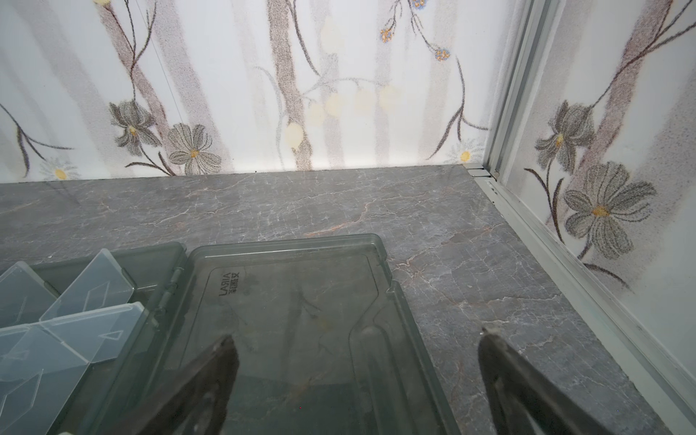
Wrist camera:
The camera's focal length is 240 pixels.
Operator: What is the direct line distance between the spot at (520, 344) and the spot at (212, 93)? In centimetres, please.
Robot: 54 cm or so.
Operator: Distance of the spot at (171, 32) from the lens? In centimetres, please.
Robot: It's 39 cm away.
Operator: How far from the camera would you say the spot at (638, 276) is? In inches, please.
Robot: 10 in, roughly.
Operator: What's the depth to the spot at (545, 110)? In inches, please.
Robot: I'd estimate 14 in.
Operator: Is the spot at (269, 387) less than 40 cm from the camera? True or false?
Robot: True.
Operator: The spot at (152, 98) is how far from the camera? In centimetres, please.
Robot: Roughly 44 cm from the viewpoint.
